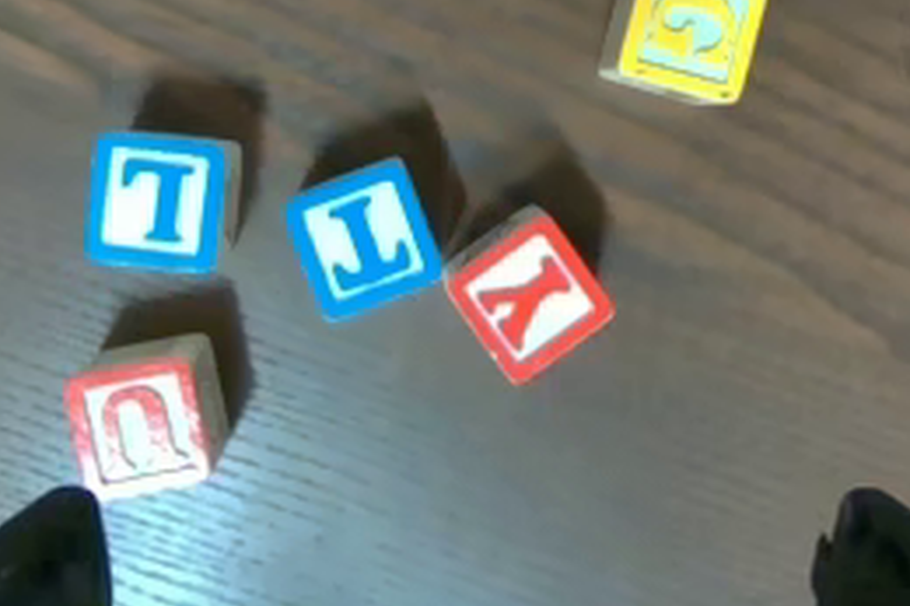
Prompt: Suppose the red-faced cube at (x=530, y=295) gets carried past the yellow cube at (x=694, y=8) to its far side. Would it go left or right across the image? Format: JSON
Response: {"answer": "right"}

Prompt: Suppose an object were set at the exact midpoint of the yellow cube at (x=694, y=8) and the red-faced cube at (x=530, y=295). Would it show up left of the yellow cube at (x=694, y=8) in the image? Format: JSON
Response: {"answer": "yes"}

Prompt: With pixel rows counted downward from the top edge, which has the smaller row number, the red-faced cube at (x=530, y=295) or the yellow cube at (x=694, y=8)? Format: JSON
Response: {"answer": "the yellow cube"}

